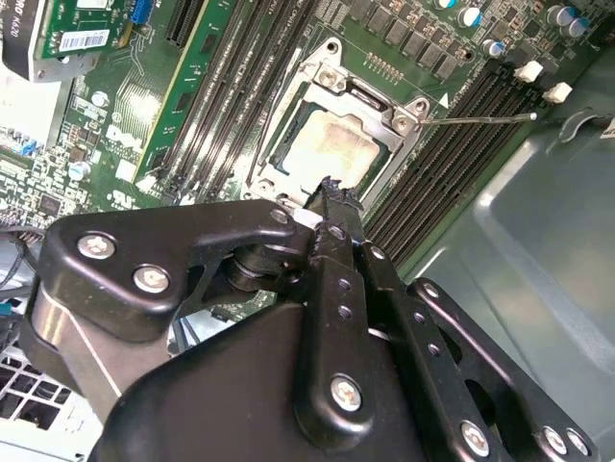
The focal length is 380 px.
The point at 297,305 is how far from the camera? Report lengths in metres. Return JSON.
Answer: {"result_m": 0.087}
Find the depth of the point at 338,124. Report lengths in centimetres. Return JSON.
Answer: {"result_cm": 20.1}
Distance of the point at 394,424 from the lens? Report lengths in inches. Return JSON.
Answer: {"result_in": 2.7}
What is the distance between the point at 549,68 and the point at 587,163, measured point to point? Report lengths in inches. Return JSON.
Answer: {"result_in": 2.1}
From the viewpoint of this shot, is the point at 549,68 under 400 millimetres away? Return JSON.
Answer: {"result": true}
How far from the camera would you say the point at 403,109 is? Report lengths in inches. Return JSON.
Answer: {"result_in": 7.9}
